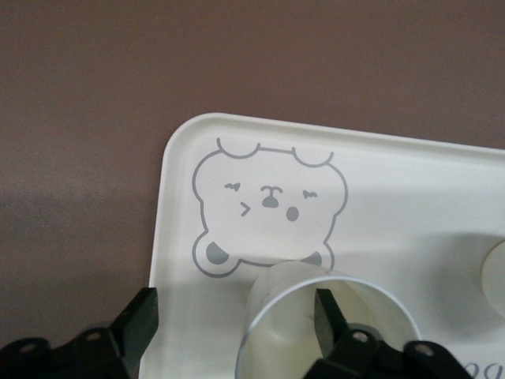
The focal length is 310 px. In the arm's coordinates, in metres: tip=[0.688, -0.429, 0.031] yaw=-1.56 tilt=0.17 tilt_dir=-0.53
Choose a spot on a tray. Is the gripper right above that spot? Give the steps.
Tray: pixel (411, 170)
Where the gripper would land: (235, 308)
Offset right in the picture ≈ 0.123 m
Offset up in the picture ≈ 0.079 m
Picture right, in the arm's axes = (cos(yaw), sin(yaw)) = (cos(-1.56), sin(-1.56)) = (0.011, -1.000)
Picture up, in the arm's axes = (-sin(yaw), cos(yaw)) = (1.000, 0.011)
Move = offset right × picture right + offset up × picture up = 0.123 × (0.011, -1.000) + 0.079 × (1.000, 0.011) = (0.080, -0.122) m
Goal = tip + move = (0.688, -0.429) + (0.080, -0.122) = (0.768, -0.551) m
Distance to move = √(0.080² + (-0.122)²) = 0.146 m
Lined up (within 0.02 m)? 0.146 ≥ 0.02, so no
